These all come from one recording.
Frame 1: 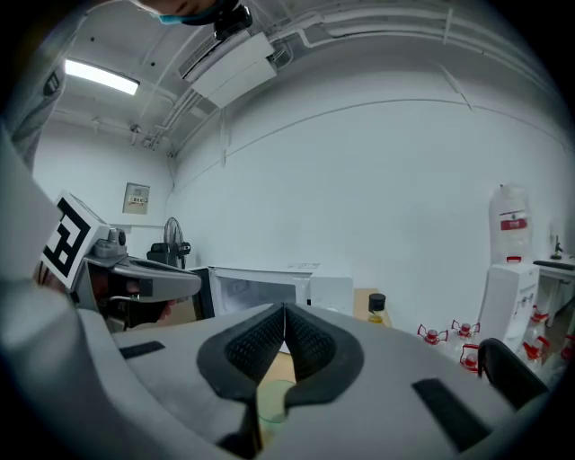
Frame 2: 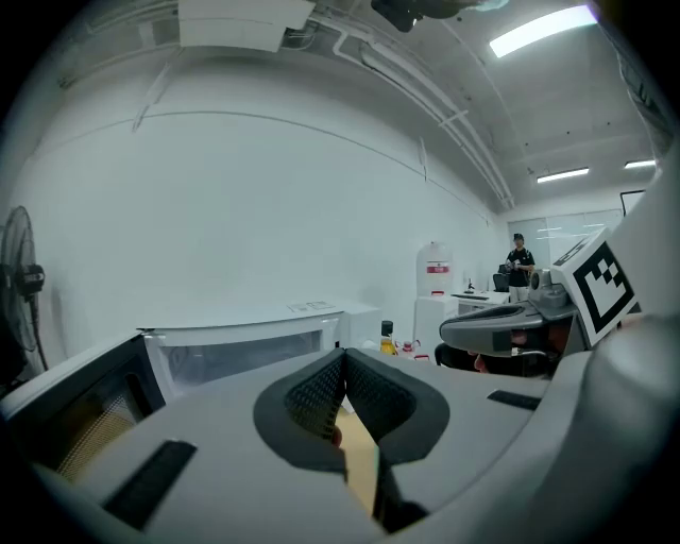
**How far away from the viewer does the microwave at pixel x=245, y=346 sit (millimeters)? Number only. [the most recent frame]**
444

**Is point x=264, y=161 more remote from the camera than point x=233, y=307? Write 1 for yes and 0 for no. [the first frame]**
1

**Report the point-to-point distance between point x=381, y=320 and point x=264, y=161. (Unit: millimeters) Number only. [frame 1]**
1317

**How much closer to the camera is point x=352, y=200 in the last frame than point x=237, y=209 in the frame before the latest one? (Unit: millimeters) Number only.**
190

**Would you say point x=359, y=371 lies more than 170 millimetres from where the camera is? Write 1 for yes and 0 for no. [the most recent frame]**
0

